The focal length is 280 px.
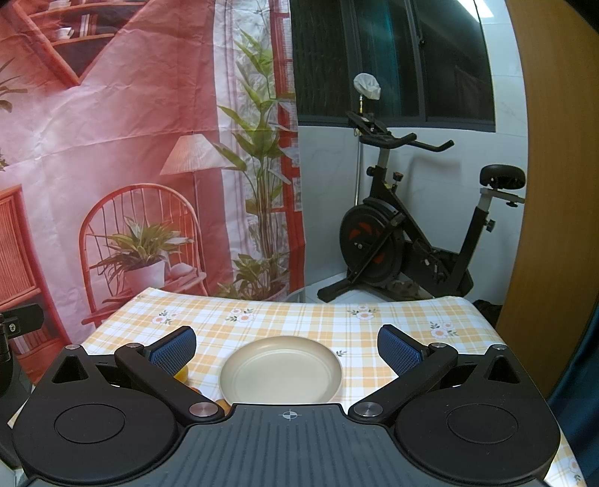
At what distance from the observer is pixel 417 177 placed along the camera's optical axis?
1427 mm

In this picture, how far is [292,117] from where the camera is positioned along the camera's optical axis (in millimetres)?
1055

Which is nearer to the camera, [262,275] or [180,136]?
[180,136]

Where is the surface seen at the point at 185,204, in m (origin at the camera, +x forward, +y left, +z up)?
(0.843, 0.325, 0.184)

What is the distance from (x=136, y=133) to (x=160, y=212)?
257 mm

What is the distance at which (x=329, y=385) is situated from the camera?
40.8 cm

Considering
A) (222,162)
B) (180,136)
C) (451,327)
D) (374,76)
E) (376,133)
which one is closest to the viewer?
(451,327)

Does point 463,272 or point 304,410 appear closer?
point 304,410

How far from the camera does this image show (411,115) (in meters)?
1.46

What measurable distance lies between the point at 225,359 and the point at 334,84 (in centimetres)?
190.6

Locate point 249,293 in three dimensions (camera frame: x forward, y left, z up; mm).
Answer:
(1125, 152, -127)

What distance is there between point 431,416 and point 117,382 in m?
0.10

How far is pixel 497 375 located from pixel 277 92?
115.1cm

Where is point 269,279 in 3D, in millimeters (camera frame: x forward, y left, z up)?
(1177, 72, -74)

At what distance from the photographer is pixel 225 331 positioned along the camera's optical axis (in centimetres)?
57.5

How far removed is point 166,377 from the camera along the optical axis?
69 millimetres

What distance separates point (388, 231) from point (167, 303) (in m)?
1.09

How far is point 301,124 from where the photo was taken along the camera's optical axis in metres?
1.50

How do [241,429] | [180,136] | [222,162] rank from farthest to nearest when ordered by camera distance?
[222,162]
[180,136]
[241,429]

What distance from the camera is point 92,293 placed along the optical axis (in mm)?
682

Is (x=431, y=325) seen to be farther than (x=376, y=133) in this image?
No

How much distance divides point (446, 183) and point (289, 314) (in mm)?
1197

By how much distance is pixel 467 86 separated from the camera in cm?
105.6
